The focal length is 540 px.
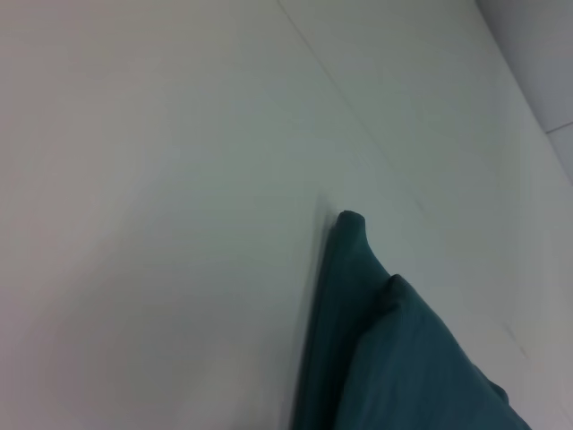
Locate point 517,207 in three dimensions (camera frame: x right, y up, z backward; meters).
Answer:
(0.261, 0.013, -0.609)

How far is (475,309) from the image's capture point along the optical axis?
1.304 ft

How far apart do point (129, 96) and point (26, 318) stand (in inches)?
3.45

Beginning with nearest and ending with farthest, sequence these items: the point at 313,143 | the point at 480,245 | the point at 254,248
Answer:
the point at 254,248, the point at 313,143, the point at 480,245

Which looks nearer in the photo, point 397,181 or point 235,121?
point 235,121

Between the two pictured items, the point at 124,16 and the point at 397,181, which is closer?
the point at 124,16

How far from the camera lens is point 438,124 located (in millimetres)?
478

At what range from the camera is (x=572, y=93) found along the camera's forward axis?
885mm

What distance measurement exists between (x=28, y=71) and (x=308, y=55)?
0.188m

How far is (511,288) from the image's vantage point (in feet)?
1.603

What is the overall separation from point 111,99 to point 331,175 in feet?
0.453

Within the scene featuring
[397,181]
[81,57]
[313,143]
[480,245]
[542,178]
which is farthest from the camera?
[542,178]

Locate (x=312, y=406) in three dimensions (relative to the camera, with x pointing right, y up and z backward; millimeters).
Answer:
(12, -71, -208)

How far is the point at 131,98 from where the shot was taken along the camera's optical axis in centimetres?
19.2

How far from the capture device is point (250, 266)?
0.702ft

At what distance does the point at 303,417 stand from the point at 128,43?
0.499ft

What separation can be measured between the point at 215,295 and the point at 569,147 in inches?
36.60

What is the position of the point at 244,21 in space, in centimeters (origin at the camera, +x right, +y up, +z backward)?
(-1.8, 9.8, -27.4)

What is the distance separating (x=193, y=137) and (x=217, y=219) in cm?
3.3

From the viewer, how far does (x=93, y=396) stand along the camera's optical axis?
146 millimetres

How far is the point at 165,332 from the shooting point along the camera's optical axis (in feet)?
0.560

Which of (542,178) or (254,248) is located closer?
(254,248)

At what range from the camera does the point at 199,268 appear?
0.628 ft
